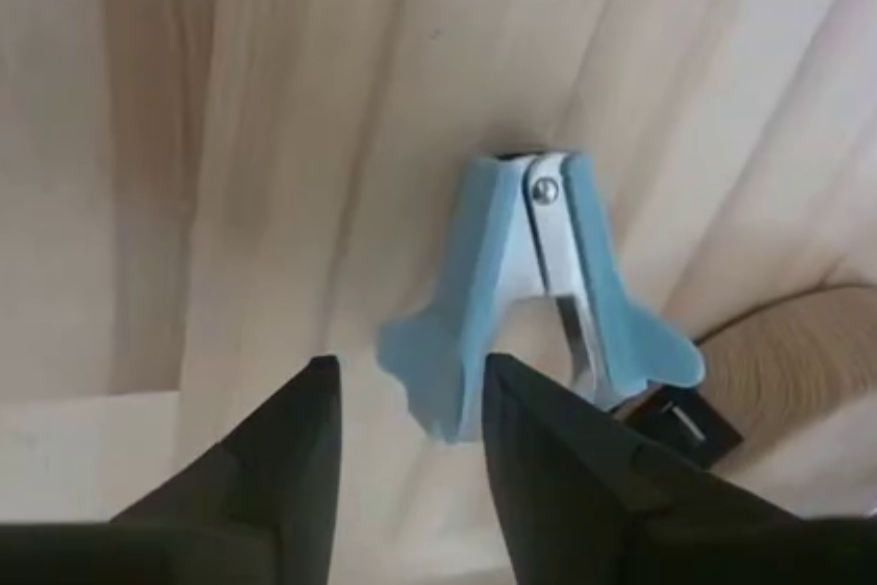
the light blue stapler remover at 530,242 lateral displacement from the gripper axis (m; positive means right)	+0.019
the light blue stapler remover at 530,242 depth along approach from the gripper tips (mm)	14
